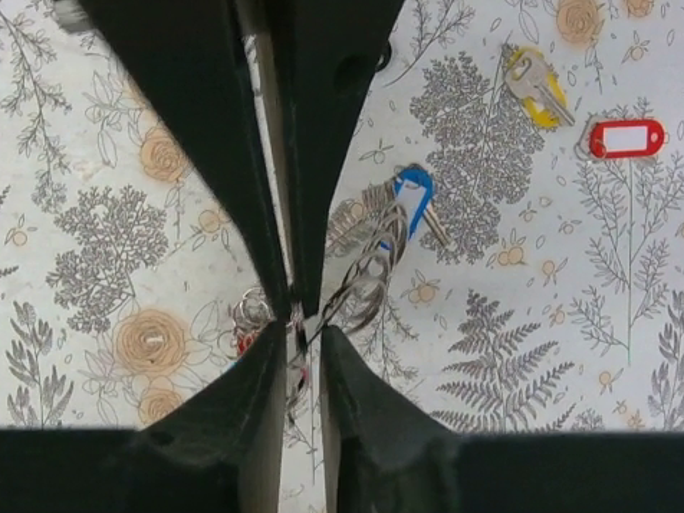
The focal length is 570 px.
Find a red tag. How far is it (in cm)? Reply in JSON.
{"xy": [624, 137], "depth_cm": 33.5}
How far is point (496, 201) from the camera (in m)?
0.335
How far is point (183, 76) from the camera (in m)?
0.090
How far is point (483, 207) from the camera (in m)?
0.335
